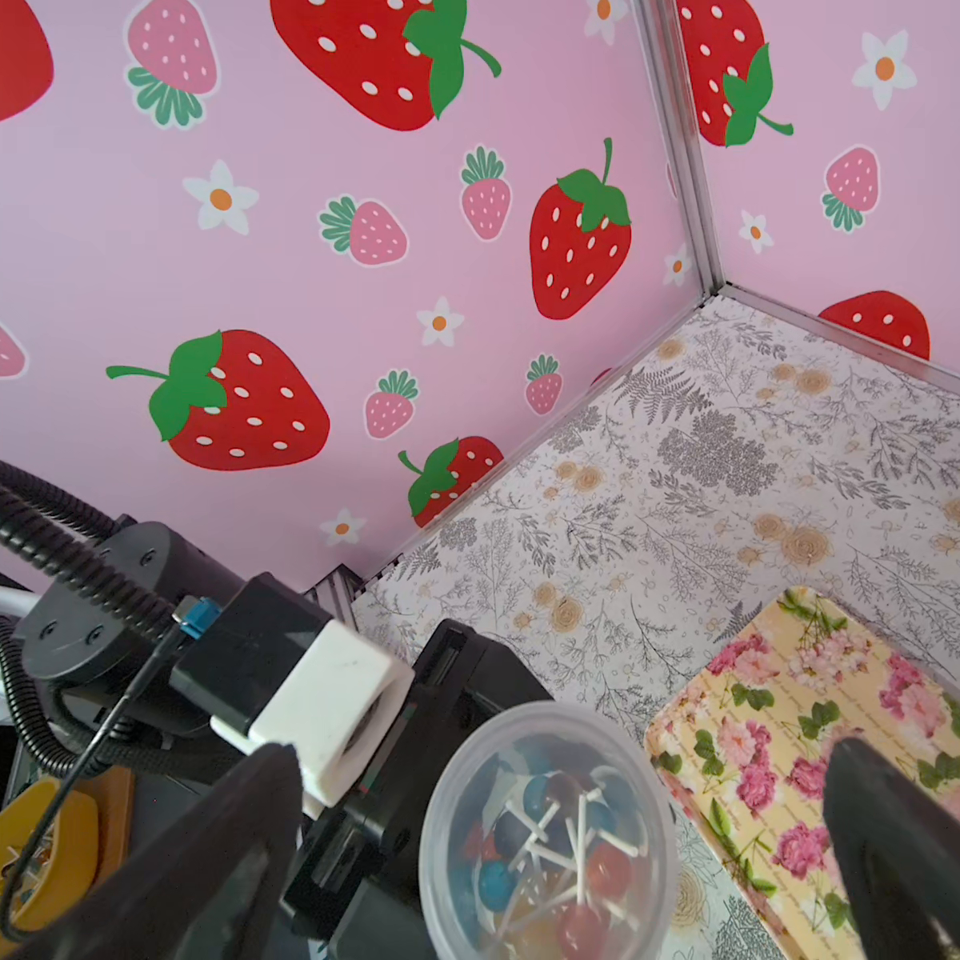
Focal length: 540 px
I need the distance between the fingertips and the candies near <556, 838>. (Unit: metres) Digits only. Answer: 0.091
